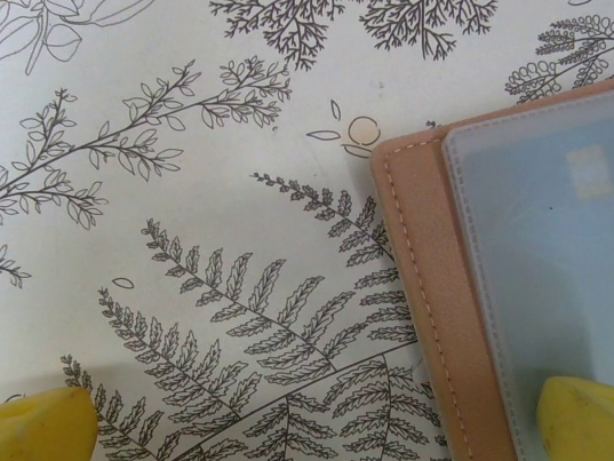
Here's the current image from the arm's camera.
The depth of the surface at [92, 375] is 10.5 centimeters.
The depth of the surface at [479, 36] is 10.9 centimeters.
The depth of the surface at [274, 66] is 11.0 centimeters.
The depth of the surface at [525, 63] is 10.8 centimeters.
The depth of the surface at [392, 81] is 10.9 centimeters.
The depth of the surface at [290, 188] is 10.7 centimeters.
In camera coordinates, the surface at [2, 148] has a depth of 11.0 centimeters.
